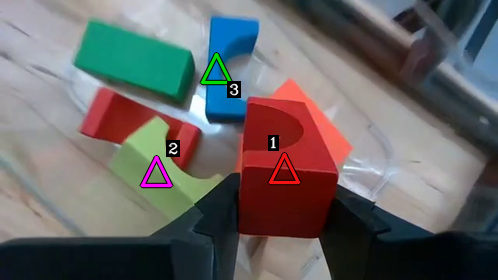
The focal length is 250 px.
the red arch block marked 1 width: 30 mm.
